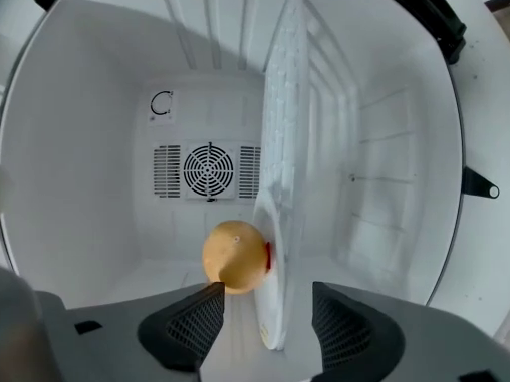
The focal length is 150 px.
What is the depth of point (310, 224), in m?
0.274
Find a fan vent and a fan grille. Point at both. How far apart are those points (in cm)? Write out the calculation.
Fan vent: at (166, 163), depth: about 21.9 cm
Fan grille: at (209, 171), depth: about 23.0 cm
Difference in the image plane: about 7.7 cm
Depth difference = 23.0 - 21.9 = 1.1 cm
Total distance = sqrt(difference in the image plane^2 + depth difference^2) = sqrt(7.7^2 + 1.1^2) = 7.8 cm
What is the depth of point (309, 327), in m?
0.143
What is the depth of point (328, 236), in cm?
28.7
